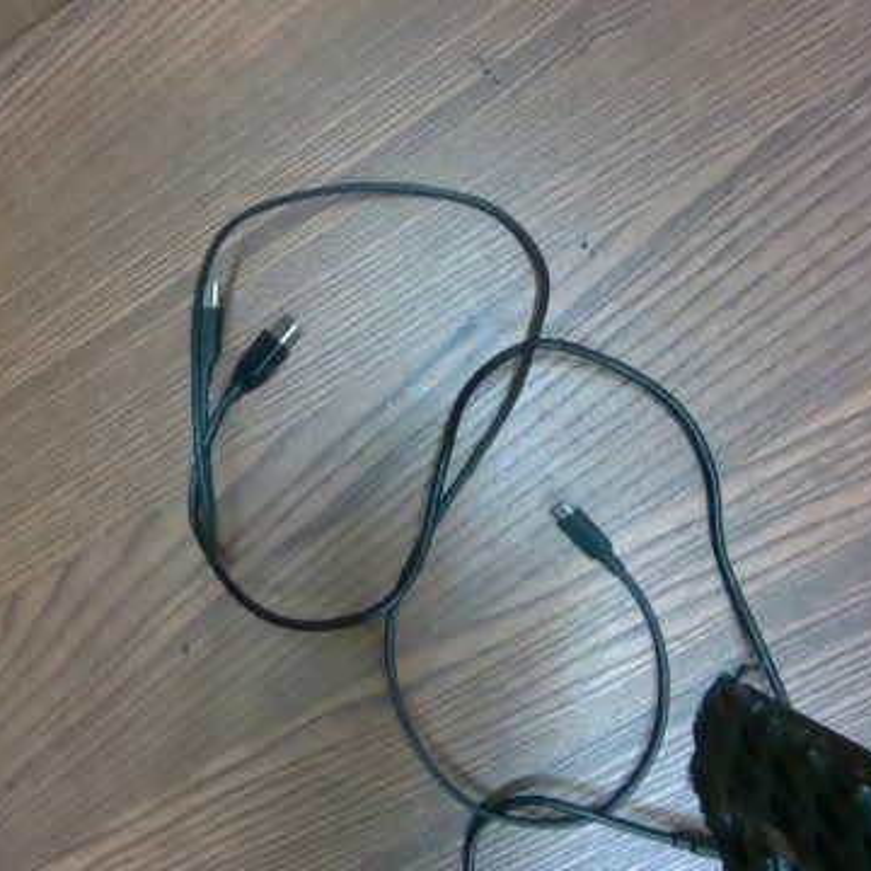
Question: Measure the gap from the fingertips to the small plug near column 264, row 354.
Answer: Roughly 292 millimetres.

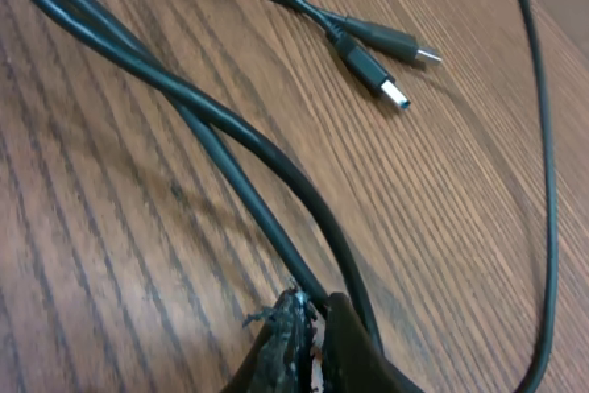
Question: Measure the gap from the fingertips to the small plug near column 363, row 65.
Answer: Roughly 115 millimetres.

